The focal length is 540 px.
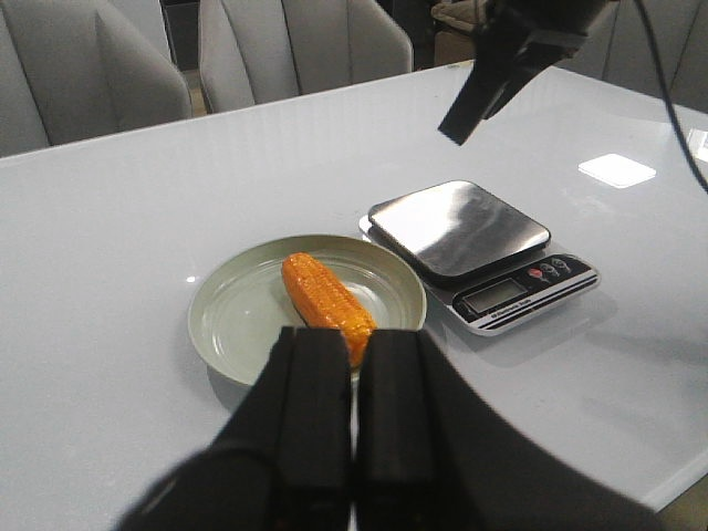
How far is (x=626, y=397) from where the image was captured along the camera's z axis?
1.313 ft

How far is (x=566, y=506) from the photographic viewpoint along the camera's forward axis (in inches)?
2.41

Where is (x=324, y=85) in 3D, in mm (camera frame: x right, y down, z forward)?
(-70, -360, 1262)

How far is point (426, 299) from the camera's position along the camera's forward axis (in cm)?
48.9

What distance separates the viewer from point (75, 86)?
1.022m

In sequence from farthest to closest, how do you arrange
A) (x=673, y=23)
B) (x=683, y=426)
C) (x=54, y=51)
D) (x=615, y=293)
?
(x=673, y=23) > (x=54, y=51) > (x=615, y=293) > (x=683, y=426)

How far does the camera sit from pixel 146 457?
0.367 m

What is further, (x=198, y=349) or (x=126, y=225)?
(x=126, y=225)

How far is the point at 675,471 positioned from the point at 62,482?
39.5cm

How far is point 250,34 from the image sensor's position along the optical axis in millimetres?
1159

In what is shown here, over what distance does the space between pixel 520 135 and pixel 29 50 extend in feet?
2.872

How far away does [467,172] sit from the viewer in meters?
0.703

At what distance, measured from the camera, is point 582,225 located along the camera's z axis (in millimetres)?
593

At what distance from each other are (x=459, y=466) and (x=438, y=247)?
1.416 feet

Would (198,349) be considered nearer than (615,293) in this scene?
Yes

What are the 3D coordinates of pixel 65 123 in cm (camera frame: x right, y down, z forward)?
(-55.0, -22.3, 104.0)

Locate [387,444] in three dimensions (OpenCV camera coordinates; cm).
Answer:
(0.5, 3.0, 8.2)

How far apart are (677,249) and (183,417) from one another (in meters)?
0.491

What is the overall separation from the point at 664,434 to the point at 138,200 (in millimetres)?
583

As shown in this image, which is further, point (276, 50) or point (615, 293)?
point (276, 50)

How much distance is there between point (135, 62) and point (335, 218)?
63.1 cm

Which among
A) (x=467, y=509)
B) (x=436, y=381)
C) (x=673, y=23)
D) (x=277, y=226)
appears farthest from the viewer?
(x=673, y=23)

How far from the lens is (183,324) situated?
473mm
